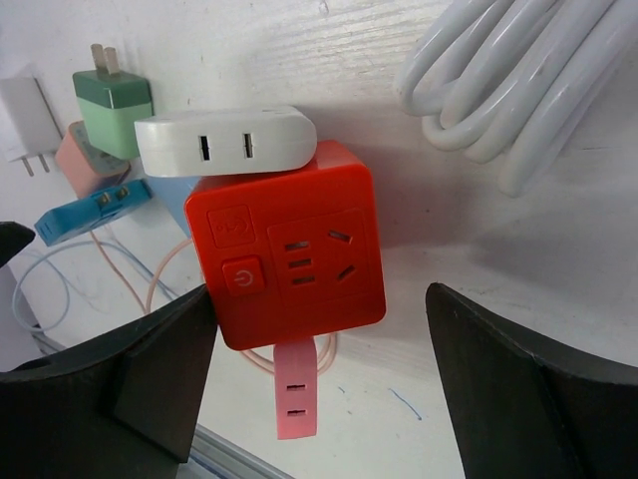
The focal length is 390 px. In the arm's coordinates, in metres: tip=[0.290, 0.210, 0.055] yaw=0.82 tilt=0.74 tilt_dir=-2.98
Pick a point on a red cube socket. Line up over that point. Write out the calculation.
Red cube socket: at (288, 249)
Spot straight below the gripper: (323, 292)
Error right in the image ≈ 0.001 m
Error up in the image ≈ 0.027 m
Image right, in the arm's axes = (cos(yaw), sin(yaw)) = (cos(0.82), sin(0.82)) = (0.682, 0.731)
Image up, in the arm's axes = (-sin(yaw), cos(yaw)) = (-0.731, 0.682)
Move = error right × image right + error up × image up = 0.001 × (0.682, 0.731) + 0.027 × (-0.731, 0.682) = (-0.019, 0.019) m
Target = tip + move = (0.290, 0.210) + (-0.019, 0.019) = (0.271, 0.229) m
Length of the move = √((-0.019)² + 0.019²) = 0.027 m
Lined up before moving (within 0.02 m)? 0.027 ≥ 0.02, so no
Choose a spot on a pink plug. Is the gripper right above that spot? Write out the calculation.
Pink plug: at (296, 394)
Spot straight below the gripper: (323, 292)
Error right in the image ≈ -0.001 m
Error up in the image ≈ -0.040 m
Image right, in the arm's axes = (cos(yaw), sin(yaw)) = (cos(0.82), sin(0.82)) = (0.682, 0.731)
Image up, in the arm's axes = (-sin(yaw), cos(yaw)) = (-0.731, 0.682)
Move = error right × image right + error up × image up = -0.001 × (0.682, 0.731) + (-0.040) × (-0.731, 0.682) = (0.029, -0.028) m
Target = tip + move = (0.290, 0.210) + (0.029, -0.028) = (0.319, 0.182) m
Length of the move = √(0.029² + (-0.028)²) = 0.040 m
Lined up (within 0.02 m)? 0.040 ≥ 0.02, so no
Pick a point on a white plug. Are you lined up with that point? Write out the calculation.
White plug: at (224, 140)
Spot straight below the gripper: (323, 292)
Error right in the image ≈ -0.016 m
Error up in the image ≈ 0.059 m
Image right, in the arm's axes = (cos(yaw), sin(yaw)) = (cos(0.82), sin(0.82)) = (0.682, 0.731)
Image up, in the arm's axes = (-sin(yaw), cos(yaw)) = (-0.731, 0.682)
Move = error right × image right + error up × image up = -0.016 × (0.682, 0.731) + 0.059 × (-0.731, 0.682) = (-0.054, 0.029) m
Target = tip + move = (0.290, 0.210) + (-0.054, 0.029) = (0.236, 0.239) m
Length of the move = √((-0.054)² + 0.029²) = 0.061 m
Lined up (within 0.02 m)? 0.061 ≥ 0.02, so no
